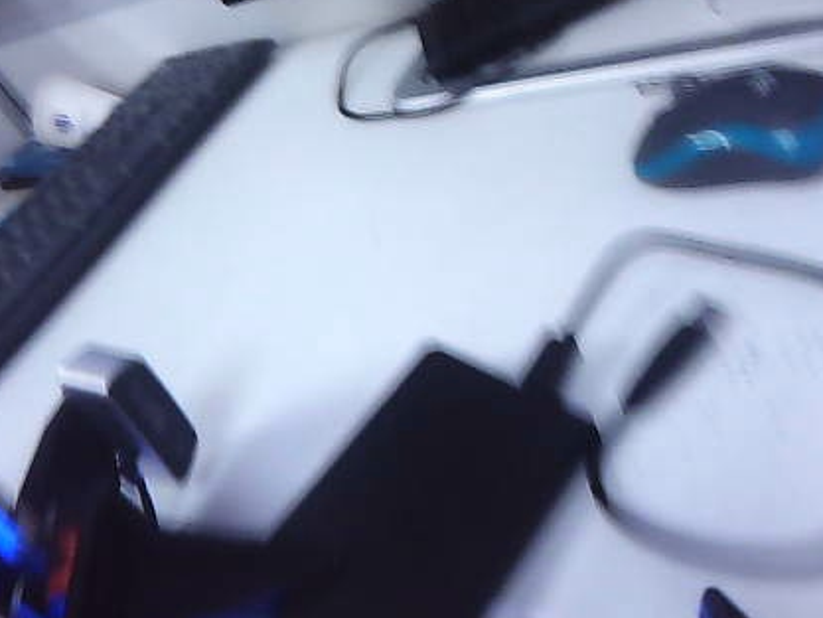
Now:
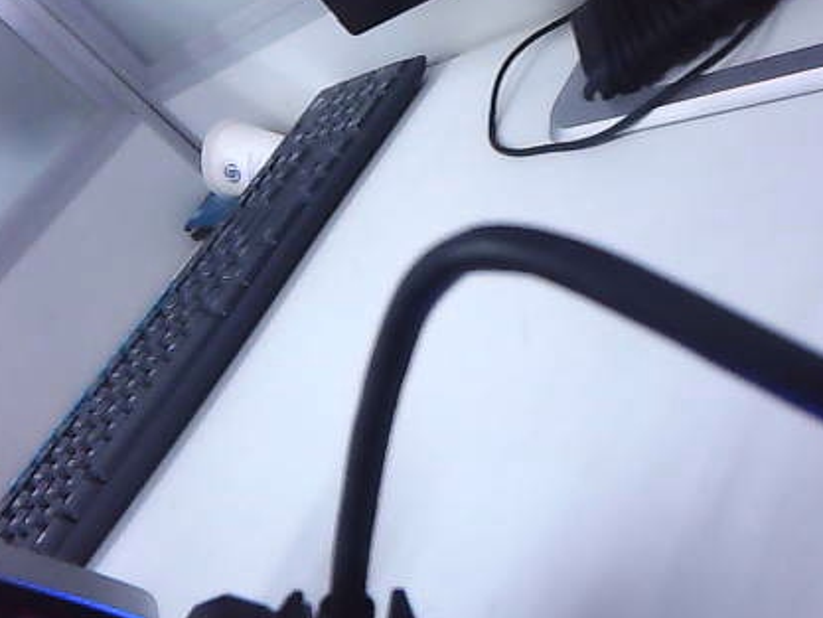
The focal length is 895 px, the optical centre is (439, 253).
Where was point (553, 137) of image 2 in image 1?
[395, 106]
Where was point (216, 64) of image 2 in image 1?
[54, 20]
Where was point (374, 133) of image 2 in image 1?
[224, 95]
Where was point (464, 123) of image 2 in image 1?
[309, 94]
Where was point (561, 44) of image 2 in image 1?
[402, 39]
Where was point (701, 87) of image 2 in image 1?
[509, 80]
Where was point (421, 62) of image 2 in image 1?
[269, 43]
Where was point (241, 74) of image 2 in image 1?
[80, 33]
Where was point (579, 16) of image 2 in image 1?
[423, 18]
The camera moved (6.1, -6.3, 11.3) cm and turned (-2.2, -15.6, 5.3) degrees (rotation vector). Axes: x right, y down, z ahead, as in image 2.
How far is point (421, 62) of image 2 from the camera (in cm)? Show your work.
In image 1: (269, 43)
Lens distortion: small
With the camera's turn undone = (269, 43) rotated by (2.2, 15.6, -5.3) degrees = (494, 15)
Disparity in x = 494 - 421 = 73 px
Pixels from centre = 494 - 439 = 55 px
Depth = (focal length * move right - pixels from centre * move ahead) / disparity = (895 * 6.1 - 55 * 11.3) / 73 = (5459.5 - 621.5) / 73 = 4838 / 73 = 66.3 cm
